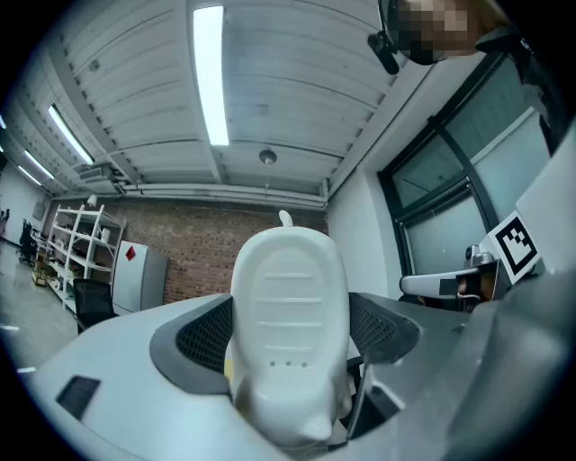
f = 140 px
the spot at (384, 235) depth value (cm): 120.8
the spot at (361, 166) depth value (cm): 151.5
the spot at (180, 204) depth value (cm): 192.3
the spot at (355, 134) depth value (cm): 134.5
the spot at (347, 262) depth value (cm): 171.1
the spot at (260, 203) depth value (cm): 223.2
